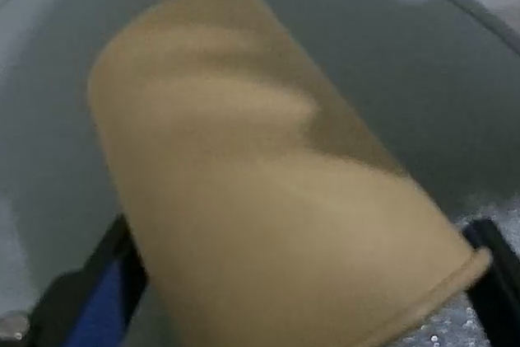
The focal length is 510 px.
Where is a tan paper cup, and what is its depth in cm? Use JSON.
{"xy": [291, 247], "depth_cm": 7.5}
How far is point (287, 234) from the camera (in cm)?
7.6
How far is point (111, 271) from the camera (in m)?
0.088
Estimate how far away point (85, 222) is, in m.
0.149
